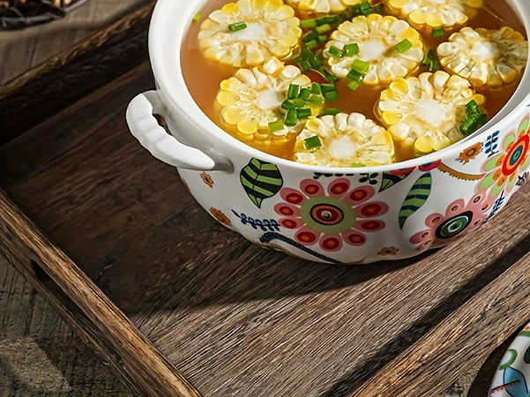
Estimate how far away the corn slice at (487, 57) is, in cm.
81.2
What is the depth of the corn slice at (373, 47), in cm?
82.2
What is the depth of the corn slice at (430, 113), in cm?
78.7
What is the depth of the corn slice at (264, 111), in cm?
79.7
